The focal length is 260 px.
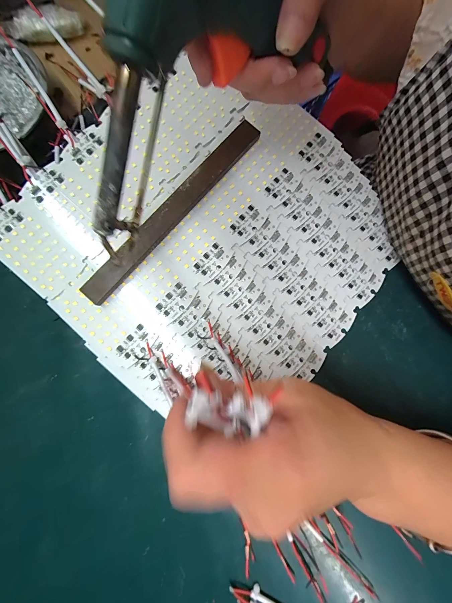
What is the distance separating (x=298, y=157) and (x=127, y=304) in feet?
0.706

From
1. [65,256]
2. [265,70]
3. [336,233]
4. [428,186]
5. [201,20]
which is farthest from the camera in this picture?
[336,233]

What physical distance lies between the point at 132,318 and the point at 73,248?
0.082 metres

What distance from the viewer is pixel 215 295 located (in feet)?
0.794

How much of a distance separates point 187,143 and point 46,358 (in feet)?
0.824

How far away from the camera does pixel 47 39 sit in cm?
29.3

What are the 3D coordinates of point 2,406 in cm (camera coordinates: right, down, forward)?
(-21.5, 10.1, 25.1)

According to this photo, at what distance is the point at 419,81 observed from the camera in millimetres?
200

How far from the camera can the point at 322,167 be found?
0.258m

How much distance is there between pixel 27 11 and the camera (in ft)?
0.901

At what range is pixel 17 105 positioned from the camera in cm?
27.9

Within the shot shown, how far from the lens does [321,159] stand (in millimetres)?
256

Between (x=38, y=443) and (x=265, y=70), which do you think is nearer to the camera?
(x=265, y=70)

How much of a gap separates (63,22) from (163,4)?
11.94 inches

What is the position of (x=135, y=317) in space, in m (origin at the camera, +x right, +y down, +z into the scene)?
(-0.081, 0.014, 0.233)

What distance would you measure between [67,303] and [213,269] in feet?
0.435

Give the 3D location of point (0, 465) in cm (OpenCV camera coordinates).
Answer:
(-20.7, 15.0, 23.9)

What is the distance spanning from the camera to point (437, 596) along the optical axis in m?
0.228

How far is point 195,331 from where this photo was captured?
0.786 feet

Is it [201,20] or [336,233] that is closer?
[201,20]

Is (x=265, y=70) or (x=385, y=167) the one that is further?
(x=385, y=167)

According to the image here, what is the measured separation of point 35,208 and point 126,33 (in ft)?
0.580

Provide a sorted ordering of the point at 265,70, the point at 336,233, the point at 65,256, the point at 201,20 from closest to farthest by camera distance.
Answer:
the point at 201,20
the point at 265,70
the point at 65,256
the point at 336,233
